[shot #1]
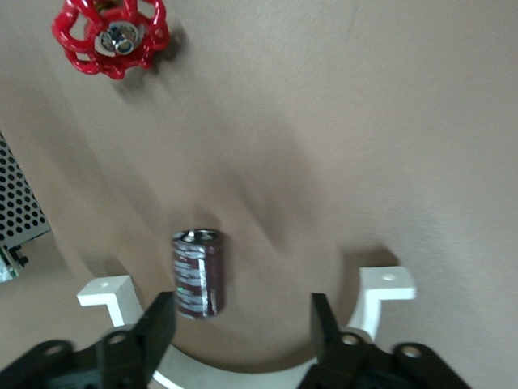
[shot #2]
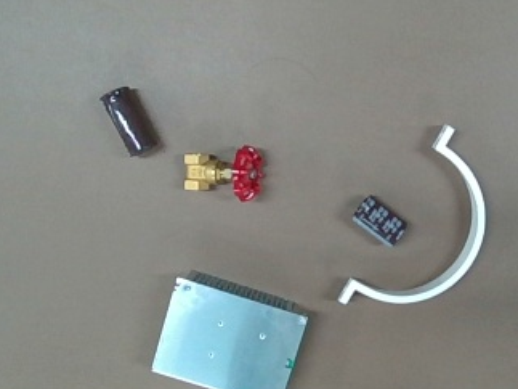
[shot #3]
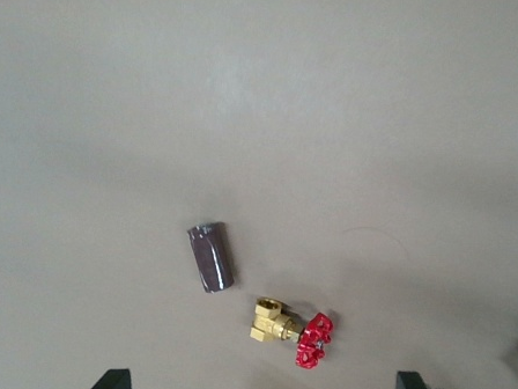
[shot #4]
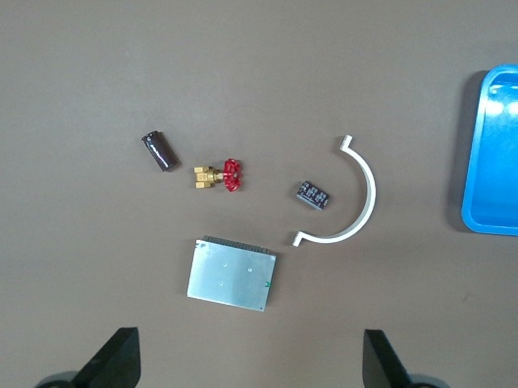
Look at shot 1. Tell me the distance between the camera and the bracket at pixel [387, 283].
About 170 mm.
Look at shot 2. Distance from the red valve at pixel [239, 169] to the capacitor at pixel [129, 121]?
About 114 mm.
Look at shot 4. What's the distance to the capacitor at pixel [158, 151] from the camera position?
About 606 mm.
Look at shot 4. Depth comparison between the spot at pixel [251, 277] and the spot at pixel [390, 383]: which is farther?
The spot at pixel [251, 277].
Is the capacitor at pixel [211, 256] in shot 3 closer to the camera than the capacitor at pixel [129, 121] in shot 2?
Yep.
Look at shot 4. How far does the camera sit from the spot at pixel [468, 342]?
About 653 mm.
